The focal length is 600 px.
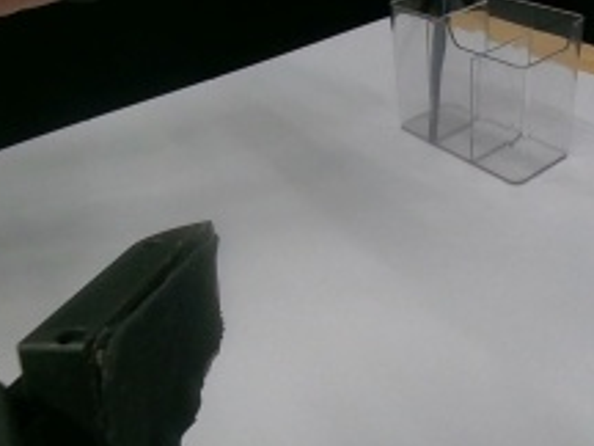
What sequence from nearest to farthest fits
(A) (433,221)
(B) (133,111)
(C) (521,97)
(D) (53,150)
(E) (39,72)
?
(C) (521,97) < (A) (433,221) < (D) (53,150) < (B) (133,111) < (E) (39,72)

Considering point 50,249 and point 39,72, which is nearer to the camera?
point 50,249

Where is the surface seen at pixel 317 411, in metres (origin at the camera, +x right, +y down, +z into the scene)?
(0.010, 0.088, 0.278)

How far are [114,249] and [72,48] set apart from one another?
0.912 m

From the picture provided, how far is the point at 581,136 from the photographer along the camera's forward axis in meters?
0.425

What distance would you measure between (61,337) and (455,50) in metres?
0.360

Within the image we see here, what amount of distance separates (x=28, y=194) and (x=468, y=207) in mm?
330

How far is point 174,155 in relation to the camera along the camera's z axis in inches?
19.67

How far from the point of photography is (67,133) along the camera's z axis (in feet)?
1.850

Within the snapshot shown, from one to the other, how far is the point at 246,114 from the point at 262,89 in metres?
0.050

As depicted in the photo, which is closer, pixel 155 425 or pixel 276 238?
pixel 155 425

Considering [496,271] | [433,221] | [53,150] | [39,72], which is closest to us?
[496,271]

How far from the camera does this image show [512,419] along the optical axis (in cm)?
25.3

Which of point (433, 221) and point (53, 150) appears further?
point (53, 150)

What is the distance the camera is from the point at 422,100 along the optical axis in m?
0.437

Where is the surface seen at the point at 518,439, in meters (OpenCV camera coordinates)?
(0.095, 0.093, 0.245)

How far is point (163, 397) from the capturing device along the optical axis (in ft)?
0.266

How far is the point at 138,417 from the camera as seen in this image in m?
0.075

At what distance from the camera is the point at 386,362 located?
0.293 meters

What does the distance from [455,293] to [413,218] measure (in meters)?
0.073

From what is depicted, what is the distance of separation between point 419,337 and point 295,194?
16.1 cm

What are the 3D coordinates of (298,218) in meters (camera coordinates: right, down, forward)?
(0.002, -0.003, 0.403)

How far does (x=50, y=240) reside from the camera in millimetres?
432
